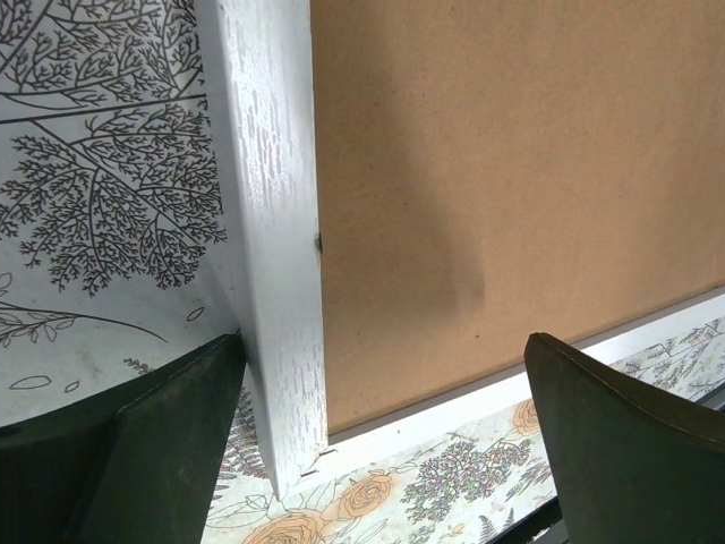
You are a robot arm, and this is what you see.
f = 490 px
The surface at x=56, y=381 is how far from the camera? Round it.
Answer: 5 inches
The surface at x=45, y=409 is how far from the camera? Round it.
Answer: 5 inches
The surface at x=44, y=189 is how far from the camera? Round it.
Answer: 4 inches
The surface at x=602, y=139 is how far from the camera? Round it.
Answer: 6 inches
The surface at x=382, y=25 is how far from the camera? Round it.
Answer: 5 inches
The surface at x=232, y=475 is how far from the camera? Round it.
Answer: 7 inches
